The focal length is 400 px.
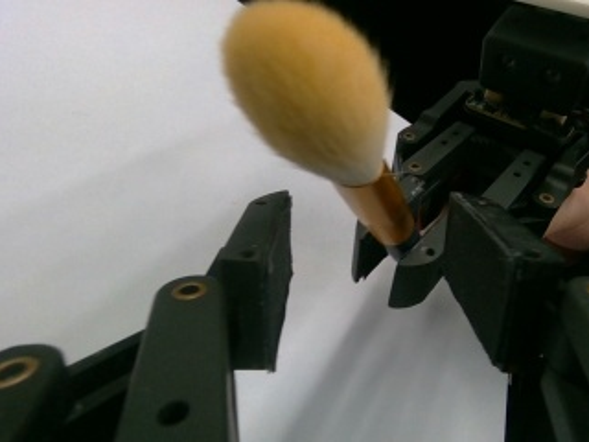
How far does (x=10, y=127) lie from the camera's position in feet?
0.84

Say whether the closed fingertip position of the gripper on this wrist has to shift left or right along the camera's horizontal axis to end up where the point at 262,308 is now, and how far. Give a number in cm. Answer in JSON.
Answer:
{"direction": "left", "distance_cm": 2.6}

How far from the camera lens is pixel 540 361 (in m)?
0.08

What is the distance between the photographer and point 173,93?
1.134 feet

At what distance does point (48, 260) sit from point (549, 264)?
219 millimetres

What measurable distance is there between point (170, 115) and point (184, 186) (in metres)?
0.08

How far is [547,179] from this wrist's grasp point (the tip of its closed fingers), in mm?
100

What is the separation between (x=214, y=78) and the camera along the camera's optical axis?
388 millimetres

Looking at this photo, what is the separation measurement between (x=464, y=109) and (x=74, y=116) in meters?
0.25

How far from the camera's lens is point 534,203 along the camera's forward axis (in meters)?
0.15

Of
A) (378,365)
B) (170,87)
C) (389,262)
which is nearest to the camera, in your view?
(378,365)

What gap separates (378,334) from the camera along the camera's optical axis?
0.26 m

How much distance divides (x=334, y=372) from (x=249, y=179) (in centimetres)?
15.6

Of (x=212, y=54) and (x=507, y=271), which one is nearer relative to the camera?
(x=507, y=271)

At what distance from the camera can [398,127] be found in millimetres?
482

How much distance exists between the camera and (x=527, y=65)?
0.16 metres

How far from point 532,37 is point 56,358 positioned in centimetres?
18.9

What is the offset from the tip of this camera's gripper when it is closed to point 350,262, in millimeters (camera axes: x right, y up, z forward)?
(22, -29, 184)

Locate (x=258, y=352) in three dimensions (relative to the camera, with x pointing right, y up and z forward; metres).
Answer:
(-0.007, -0.026, 0.079)

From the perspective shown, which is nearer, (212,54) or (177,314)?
(177,314)

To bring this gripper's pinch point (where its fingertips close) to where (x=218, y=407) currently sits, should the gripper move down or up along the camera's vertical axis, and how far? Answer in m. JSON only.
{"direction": "down", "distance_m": 0.021}

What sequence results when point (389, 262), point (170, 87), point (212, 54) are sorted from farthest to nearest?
1. point (212, 54)
2. point (170, 87)
3. point (389, 262)

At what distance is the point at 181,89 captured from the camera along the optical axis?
0.35 meters

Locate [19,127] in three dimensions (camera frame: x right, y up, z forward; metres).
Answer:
(-0.167, 0.057, 0.258)

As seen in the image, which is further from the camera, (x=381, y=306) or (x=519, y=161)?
(x=381, y=306)

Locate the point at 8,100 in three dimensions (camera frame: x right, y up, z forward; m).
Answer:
(-0.181, 0.077, 0.270)
